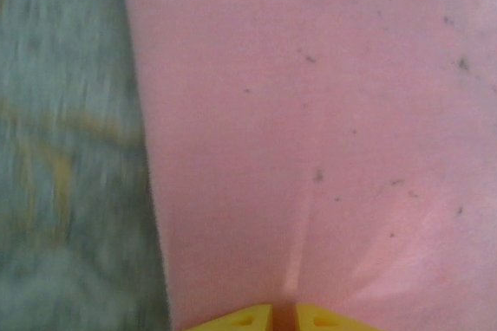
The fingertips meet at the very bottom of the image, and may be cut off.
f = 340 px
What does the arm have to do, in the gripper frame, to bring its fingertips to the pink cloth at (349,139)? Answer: 2.0 cm right, 4.3 cm up and 3.1 cm forward
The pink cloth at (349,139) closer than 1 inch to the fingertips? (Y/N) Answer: N
